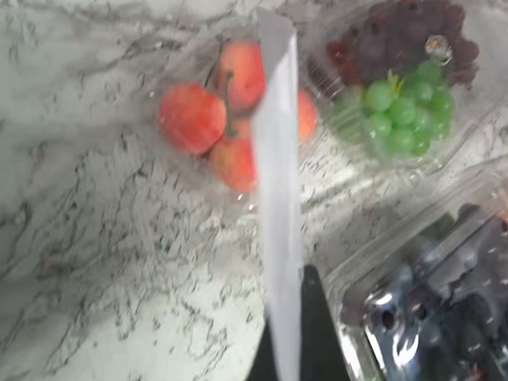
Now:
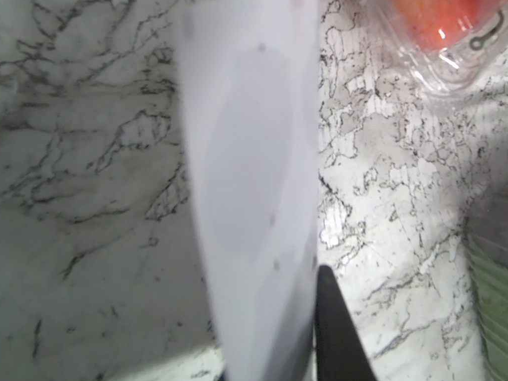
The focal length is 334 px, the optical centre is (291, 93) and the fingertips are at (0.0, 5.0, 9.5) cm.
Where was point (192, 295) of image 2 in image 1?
out of view
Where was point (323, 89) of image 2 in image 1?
[179, 236]
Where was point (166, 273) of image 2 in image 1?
out of view
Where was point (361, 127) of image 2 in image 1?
[213, 255]
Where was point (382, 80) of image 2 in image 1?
[226, 216]
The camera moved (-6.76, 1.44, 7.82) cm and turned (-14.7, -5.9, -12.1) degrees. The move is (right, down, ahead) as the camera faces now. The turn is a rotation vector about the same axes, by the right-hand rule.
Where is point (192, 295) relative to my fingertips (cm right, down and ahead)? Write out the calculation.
Match in image 1: out of view, so can't triangulate
Estimated depth ≈ 11.4 cm
Right of the camera ≈ -3.4 cm
Down from the camera ≈ 6.5 cm
From the fingertips = (right, down, depth) − fingertips = (-3.4, 6.5, 11.4) − (0.0, 5.0, 9.5) = (-3.4, 1.5, 1.9) cm
If I closed now, would that point be between the fingertips? no
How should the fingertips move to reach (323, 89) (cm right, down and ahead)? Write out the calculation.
Match in image 1: (179, 236)
Lens distortion: small
With the camera's turn undone = (179, 236) rotated by (14.7, 5.9, 12.1) degrees = (205, 120)
Disparity in x = 205 − 323 = -118 px
Pixels from centre = 205 − 291 = -86 px
Depth = (focal length × move right − pixels from centre × move ahead) / disparity = (334 × (-6.76) − (-86) × 7.82) / (-118) = (-2257.84 − (-672.52)) / (-118) = -1585.32 / (-118) = 13.4 cm
Right of the camera = (x − centre x) × depth / focal length = (323 − 291) × 13.4 / 334 = 1.3 cm
Down from the camera = (y − centre y) × depth / focal length = (89 − 93) × 13.4 / 334 = -0.2 cm
From the fingertips = (right, down, depth) − fingertips = (1.3, -0.2, 13.4) − (0.0, 5.0, 9.5) = (1.3, -5.2, 3.9) cm
If I closed now, would that point be between the fingertips? no
